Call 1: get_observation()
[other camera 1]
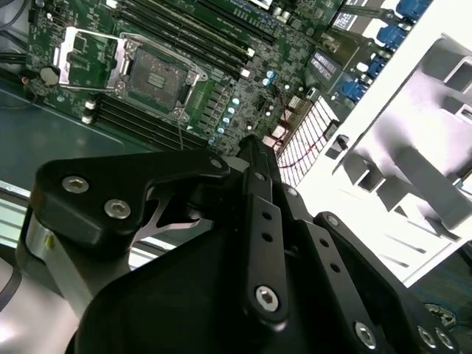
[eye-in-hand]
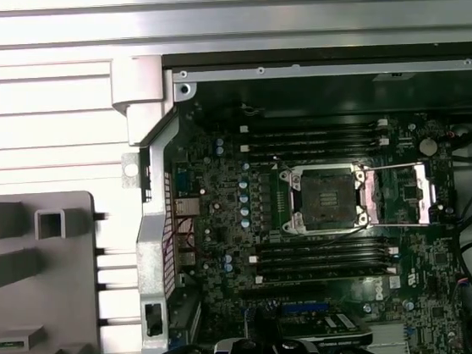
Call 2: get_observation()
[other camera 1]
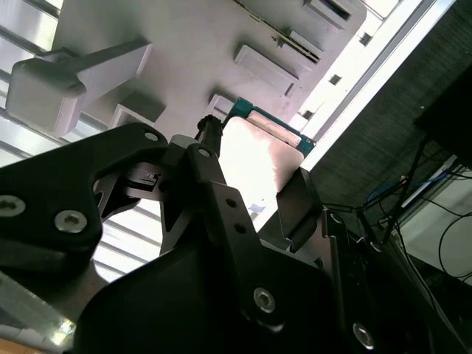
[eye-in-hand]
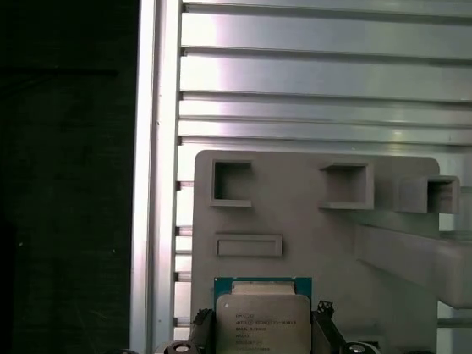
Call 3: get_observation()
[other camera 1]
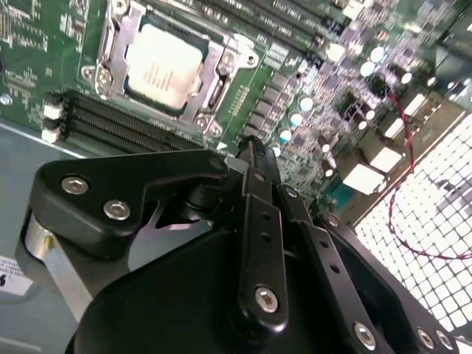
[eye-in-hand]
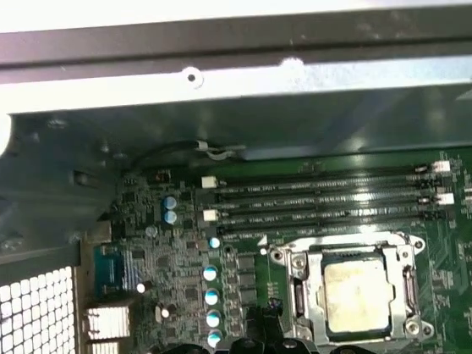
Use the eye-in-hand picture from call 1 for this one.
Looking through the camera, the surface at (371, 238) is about 35.6cm away.
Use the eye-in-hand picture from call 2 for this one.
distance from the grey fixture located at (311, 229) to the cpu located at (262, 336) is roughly 15.6cm
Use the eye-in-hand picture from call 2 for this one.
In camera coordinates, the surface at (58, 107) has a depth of 115.0cm.
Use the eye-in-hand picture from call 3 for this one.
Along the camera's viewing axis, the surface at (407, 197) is 22.2cm out.
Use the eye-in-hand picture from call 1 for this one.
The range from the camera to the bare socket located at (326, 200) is 36.0cm.
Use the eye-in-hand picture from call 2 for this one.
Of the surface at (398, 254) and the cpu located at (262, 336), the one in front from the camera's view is the cpu located at (262, 336).
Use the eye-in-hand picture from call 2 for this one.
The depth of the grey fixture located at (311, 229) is 29.0cm.
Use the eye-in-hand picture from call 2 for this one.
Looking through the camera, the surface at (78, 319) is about 110.3cm away.
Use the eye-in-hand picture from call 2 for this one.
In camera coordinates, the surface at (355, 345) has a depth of 11.1cm.
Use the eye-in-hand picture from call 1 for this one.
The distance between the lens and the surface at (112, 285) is 37.5cm.
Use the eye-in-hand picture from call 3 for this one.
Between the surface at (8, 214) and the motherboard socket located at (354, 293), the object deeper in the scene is the motherboard socket located at (354, 293).
